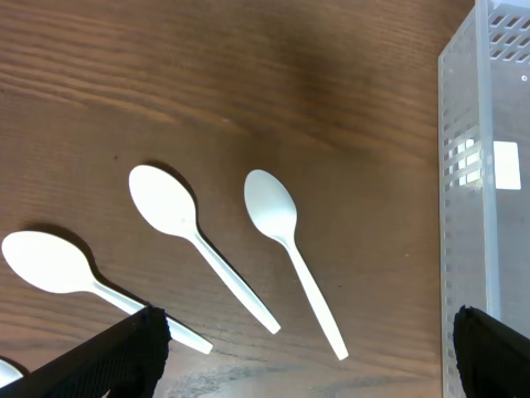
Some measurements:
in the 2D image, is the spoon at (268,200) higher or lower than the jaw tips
Higher
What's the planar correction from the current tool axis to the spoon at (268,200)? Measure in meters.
Left: 0.031 meters, down: 0.060 meters
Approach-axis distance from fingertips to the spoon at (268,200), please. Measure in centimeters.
Approximately 19.6 centimeters
